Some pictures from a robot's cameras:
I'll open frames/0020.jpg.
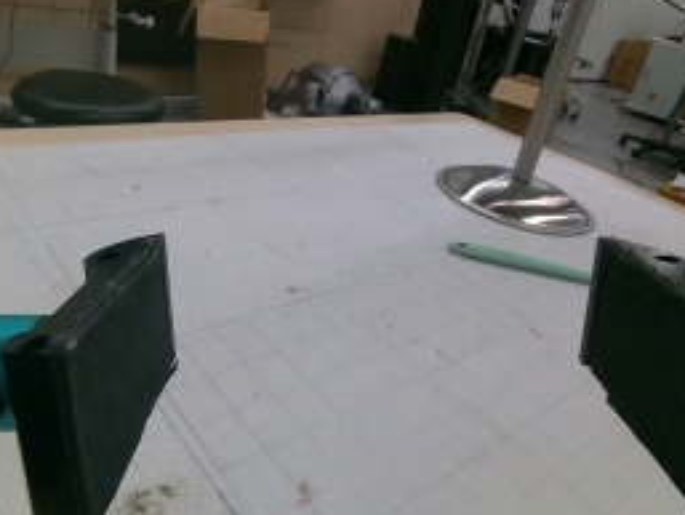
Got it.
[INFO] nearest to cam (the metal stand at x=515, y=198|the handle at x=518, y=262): the handle
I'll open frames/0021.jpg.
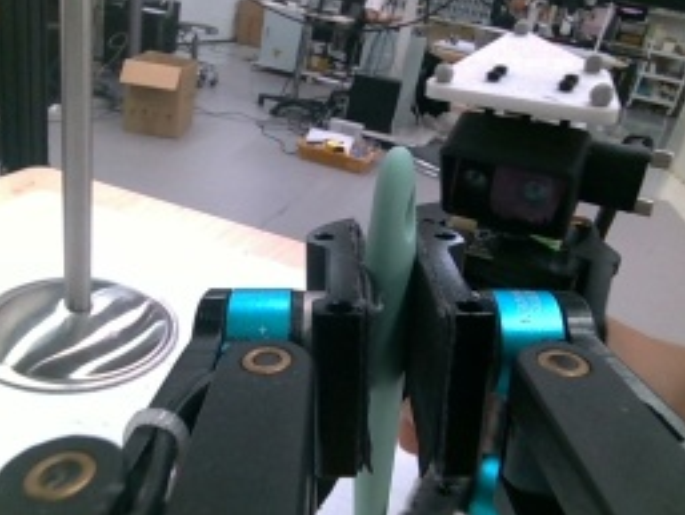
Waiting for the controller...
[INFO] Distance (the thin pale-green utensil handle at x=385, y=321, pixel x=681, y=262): 309.9 centimeters
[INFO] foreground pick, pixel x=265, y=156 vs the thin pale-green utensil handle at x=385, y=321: the thin pale-green utensil handle at x=385, y=321
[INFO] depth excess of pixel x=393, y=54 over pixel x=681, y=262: 63.1 centimeters
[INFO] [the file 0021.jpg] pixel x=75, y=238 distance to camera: 38.2 centimeters
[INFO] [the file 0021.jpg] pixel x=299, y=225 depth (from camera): 211.9 centimeters
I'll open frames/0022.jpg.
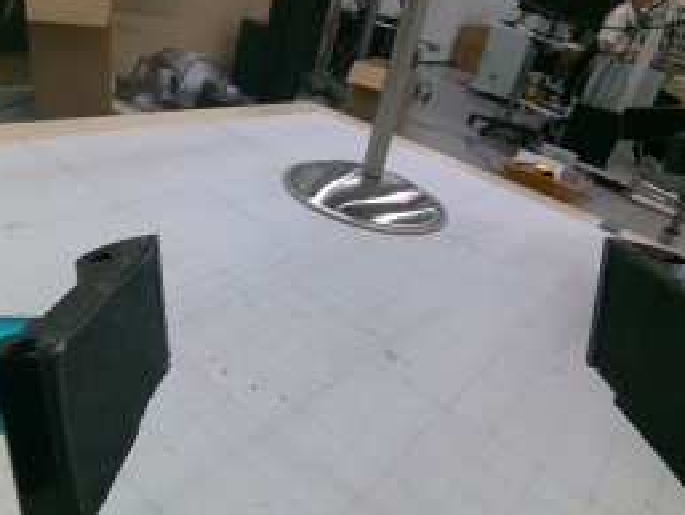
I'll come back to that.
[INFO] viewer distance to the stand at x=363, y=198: 48.0 centimeters
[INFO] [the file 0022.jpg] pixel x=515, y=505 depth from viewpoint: 23.6 centimeters
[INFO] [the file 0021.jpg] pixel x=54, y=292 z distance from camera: 43.5 centimeters
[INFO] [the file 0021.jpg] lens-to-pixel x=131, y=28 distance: 301.8 centimeters
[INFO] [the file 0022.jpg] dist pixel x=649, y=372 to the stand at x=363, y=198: 39.7 centimeters
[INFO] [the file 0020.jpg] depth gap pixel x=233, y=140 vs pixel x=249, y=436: 30.0 centimeters
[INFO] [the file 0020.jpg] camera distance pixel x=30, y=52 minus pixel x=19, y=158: 137.7 centimeters
